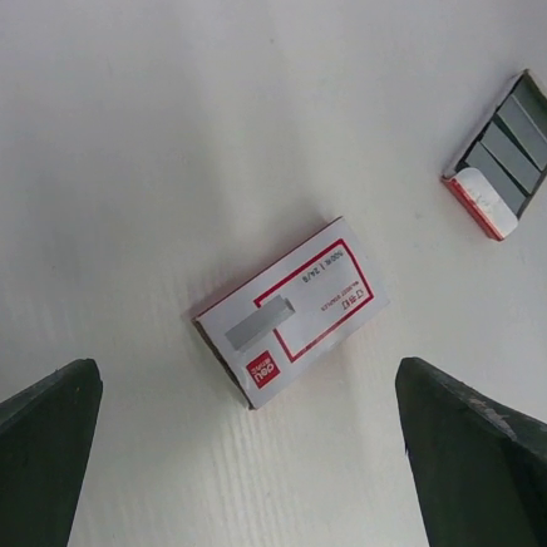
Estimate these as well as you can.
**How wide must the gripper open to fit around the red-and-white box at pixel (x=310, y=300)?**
3.7 centimetres

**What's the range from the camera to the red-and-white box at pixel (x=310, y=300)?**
19.5 centimetres

